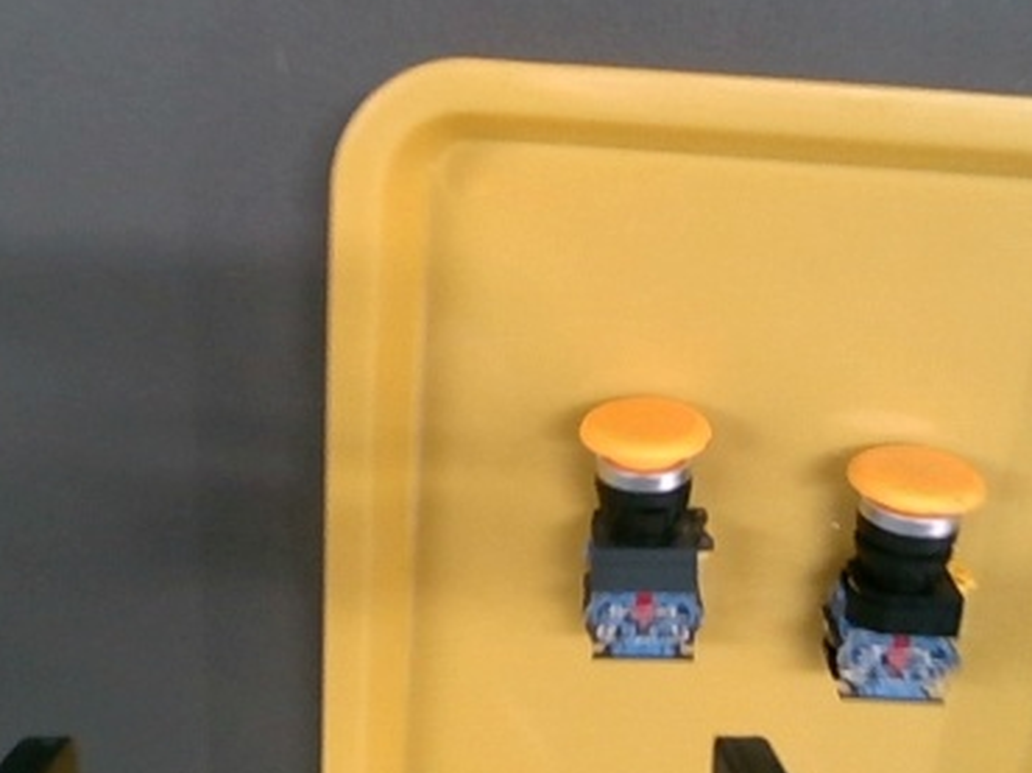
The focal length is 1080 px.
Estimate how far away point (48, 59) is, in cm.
33.7
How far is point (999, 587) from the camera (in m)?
0.352
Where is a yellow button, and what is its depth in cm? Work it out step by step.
Position in the image: (645, 433)
Edges: (581, 433), (709, 433)
Size in pixels = 709 - 581 = 128 px
True size ≈ 3.7 cm
Depth = focal length × true size / size in pixels = 1080 × 3.7 / 128 = 31.2 cm
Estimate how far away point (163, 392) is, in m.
0.367
